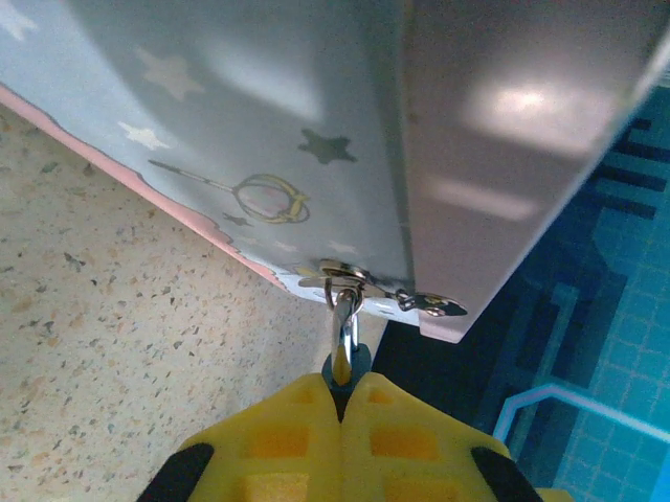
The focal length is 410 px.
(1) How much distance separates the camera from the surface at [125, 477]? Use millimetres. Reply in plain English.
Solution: That's 146 mm.
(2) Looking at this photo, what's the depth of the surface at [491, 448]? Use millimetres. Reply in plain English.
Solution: I'd estimate 62 mm.
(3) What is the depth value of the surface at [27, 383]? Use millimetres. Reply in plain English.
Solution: Around 98 mm.
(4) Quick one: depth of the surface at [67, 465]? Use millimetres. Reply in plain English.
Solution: Estimated at 119 mm.
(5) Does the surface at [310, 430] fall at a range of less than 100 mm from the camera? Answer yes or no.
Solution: yes
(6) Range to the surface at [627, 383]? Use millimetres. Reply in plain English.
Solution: It's 575 mm away.
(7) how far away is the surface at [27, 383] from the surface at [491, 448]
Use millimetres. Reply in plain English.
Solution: 105 mm
